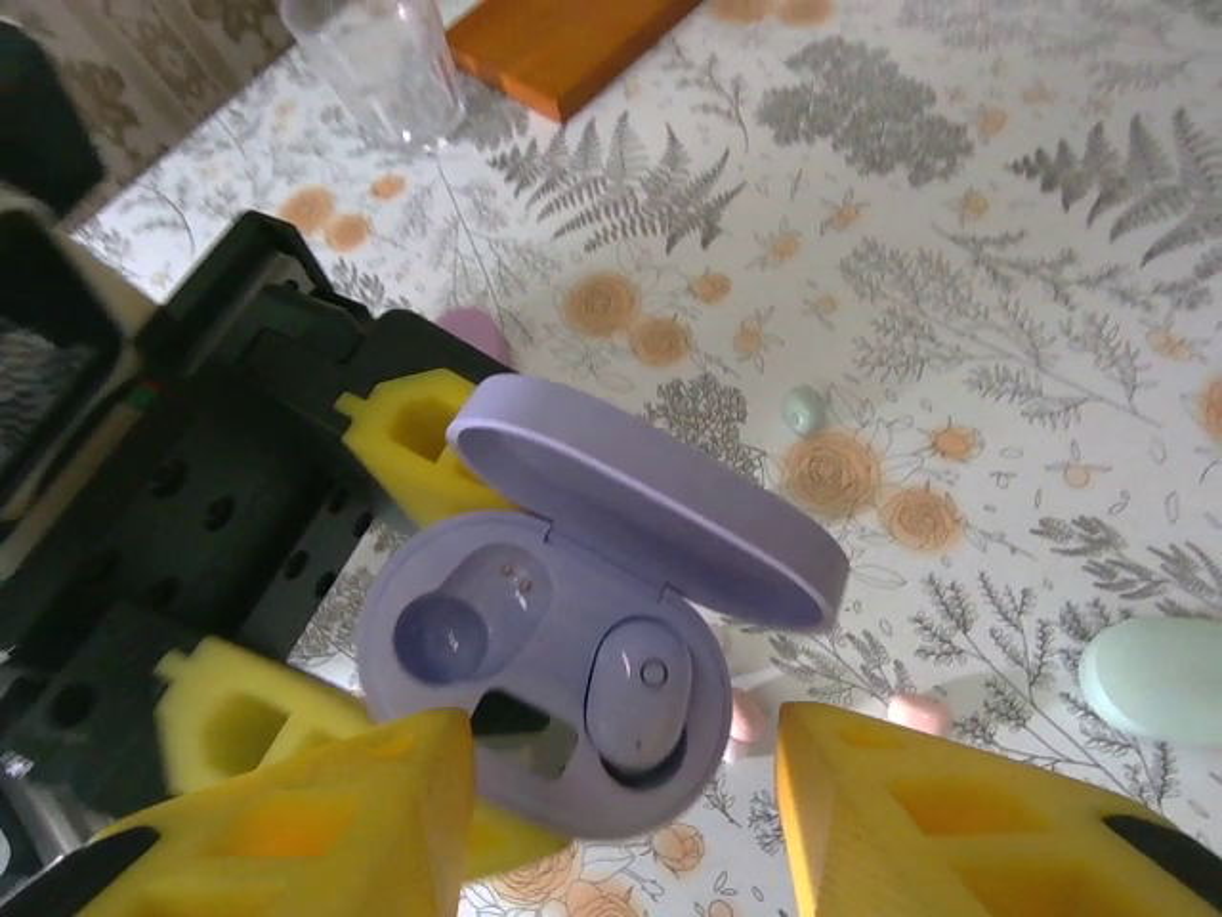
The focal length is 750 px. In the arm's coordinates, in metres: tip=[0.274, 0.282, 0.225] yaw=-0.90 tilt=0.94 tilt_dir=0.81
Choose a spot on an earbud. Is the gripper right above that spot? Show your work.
Earbud: at (638, 698)
Going straight down, the gripper lands at: (645, 754)
Error right in the image ≈ 0.000 m
Error up in the image ≈ 0.008 m
Image right, in the arm's axes = (cos(yaw), sin(yaw)) = (cos(-0.90), sin(-0.90)) = (0.622, -0.783)
Image up, in the arm's axes = (-sin(yaw), cos(yaw)) = (0.783, 0.622)
Move = error right · image right + error up · image up = 0.000 · (0.622, -0.783) + 0.008 · (0.783, 0.622) = (0.006, 0.005) m
Goal = tip + move = (0.274, 0.282) + (0.006, 0.005) = (0.280, 0.287) m
Length of the move = √(0.006² + 0.005²) = 0.008 m
Lined up (within 0.02 m)? 0.008 < 0.02, so yes
